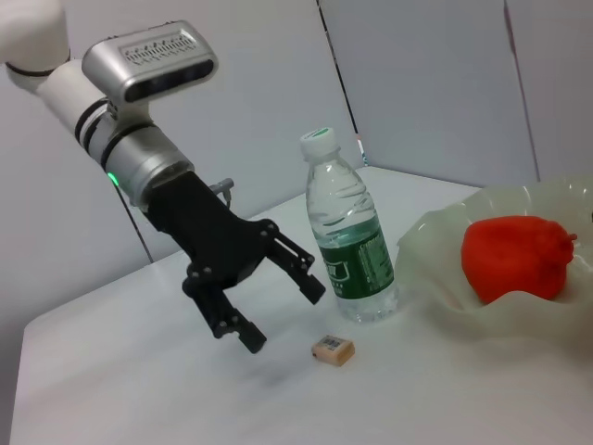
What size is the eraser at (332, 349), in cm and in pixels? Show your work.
Real size ≈ 3.5 cm
Edges: (313, 345), (352, 355)
Apparent size = sqrt((352 - 313)^2 + (355 - 345)^2) = 40 px
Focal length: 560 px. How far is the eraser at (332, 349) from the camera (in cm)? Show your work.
Distance = focal length * real size / apparent size = 560 * 3.5 / 40 = 49.0 cm
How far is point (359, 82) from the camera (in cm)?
89.9
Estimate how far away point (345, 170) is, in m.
0.480
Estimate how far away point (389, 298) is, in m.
0.512
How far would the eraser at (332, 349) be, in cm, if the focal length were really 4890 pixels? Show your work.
Distance = focal length * real size / apparent size = 4890 * 3.5 / 40 = 427.9 cm
